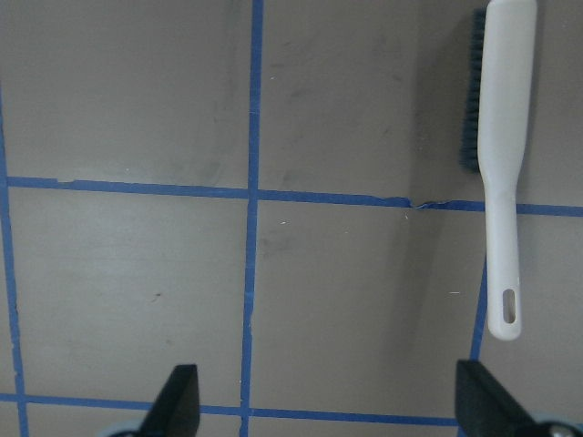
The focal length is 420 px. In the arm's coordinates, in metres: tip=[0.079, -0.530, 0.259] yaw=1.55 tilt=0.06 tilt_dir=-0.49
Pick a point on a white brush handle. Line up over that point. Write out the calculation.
White brush handle: pixel (511, 18)
Spot straight below the gripper: (312, 239)
Gap right in the picture ≈ 0.156 m
Gap up in the picture ≈ 0.185 m
Picture right, in the arm's axes = (cos(yaw), sin(yaw)) = (cos(1.55), sin(1.55)) = (0.021, 1.000)
Picture up, in the arm's axes = (-sin(yaw), cos(yaw)) = (-1.000, 0.021)
Move = gap right × picture right + gap up × picture up = 0.156 × (0.021, 1.000) + 0.185 × (-1.000, 0.021) = (-0.182, 0.160) m
Goal = tip + move = (0.079, -0.530) + (-0.182, 0.160) = (-0.103, -0.370) m
Distance to move = √((-0.182)² + 0.160²) = 0.242 m
Lined up before the move (within 0.02 m)? 0.242 ≥ 0.02, so no
